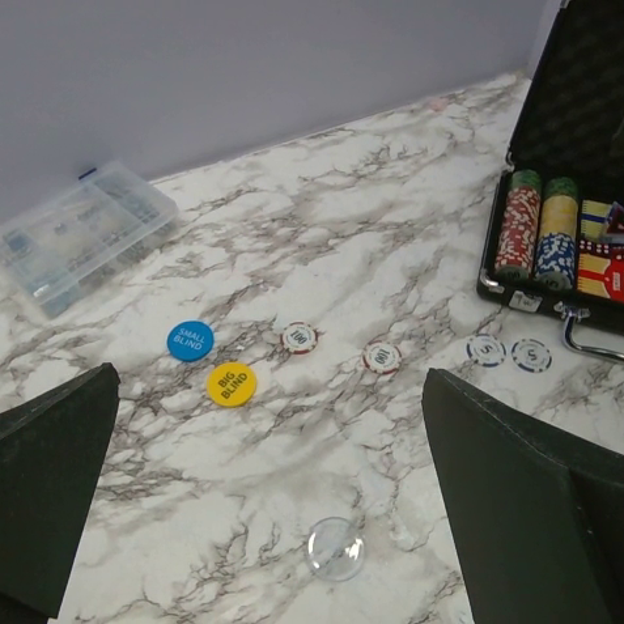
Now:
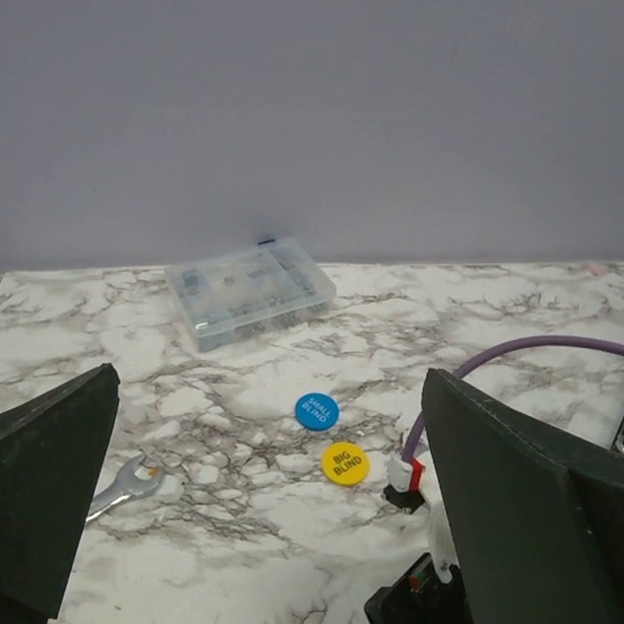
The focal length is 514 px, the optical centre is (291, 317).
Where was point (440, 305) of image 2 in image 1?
[291, 188]
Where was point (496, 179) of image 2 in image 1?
[311, 34]
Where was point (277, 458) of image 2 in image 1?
[163, 402]
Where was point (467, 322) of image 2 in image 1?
[322, 198]
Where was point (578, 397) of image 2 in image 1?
[441, 242]
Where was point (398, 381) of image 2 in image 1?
[266, 282]
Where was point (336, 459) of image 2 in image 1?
[222, 383]
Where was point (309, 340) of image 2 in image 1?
[165, 268]
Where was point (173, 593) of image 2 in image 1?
[92, 574]
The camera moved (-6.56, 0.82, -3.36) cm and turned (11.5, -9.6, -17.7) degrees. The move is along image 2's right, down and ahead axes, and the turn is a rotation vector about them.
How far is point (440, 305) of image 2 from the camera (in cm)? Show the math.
Same point in image 1: (291, 188)
Lens distortion: small
Corrected for the turn = (291, 188) rotated by (-11.5, 9.6, 17.7) degrees = (399, 310)
Shift in x = 399 − 440 = -41 px
Pixels from centre = 399 − 291 = 108 px
Depth = (focal length × move right − pixels from centre × move ahead) / shift = (514 × (-6.56) − 108 × (-3.36)) / (-41) = (-3371.84 − (-362.88)) / (-41) = -3008.96 / (-41) = 73.4 cm
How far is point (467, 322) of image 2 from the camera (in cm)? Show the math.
Same point in image 1: (322, 198)
Lens distortion: small
Corrected for the turn = (322, 198) rotated by (-11.5, 9.6, 17.7) degrees = (427, 328)
Shift in x = 427 − 467 = -40 px
Pixels from centre = 427 − 291 = 136 px
Depth = (focal length × move right − pixels from centre × move ahead) / shift = (514 × (-6.56) − 136 × (-3.36)) / (-40) = (-3371.84 − (-456.96)) / (-40) = -2914.88 / (-40) = 72.9 cm
